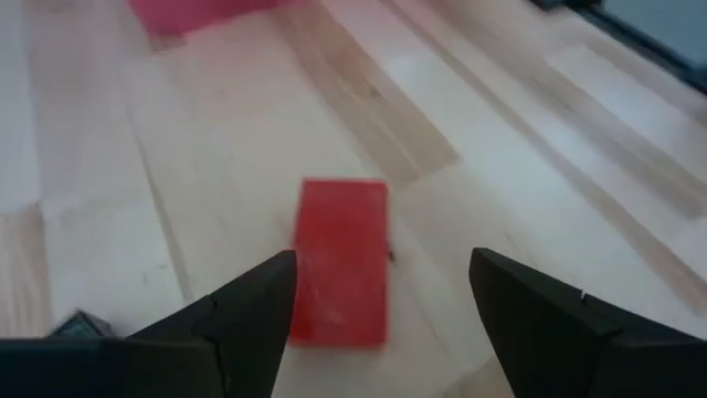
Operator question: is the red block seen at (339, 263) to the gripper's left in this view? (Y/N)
Y

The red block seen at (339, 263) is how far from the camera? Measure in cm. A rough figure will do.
approx. 13 cm

